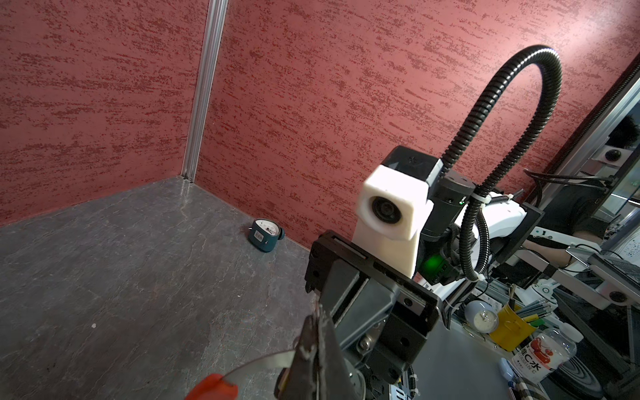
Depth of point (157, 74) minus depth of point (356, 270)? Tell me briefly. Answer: Around 0.438 metres deeper.
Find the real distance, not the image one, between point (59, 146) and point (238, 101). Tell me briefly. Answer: Close to 0.439 metres.
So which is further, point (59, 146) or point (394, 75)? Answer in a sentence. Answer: I think point (394, 75).
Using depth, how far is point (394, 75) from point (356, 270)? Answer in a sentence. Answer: I get 0.611 metres.
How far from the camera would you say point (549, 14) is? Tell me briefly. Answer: 0.506 metres.
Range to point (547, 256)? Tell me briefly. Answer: Around 0.606 metres.
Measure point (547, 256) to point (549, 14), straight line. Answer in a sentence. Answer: It comes to 0.552 metres.
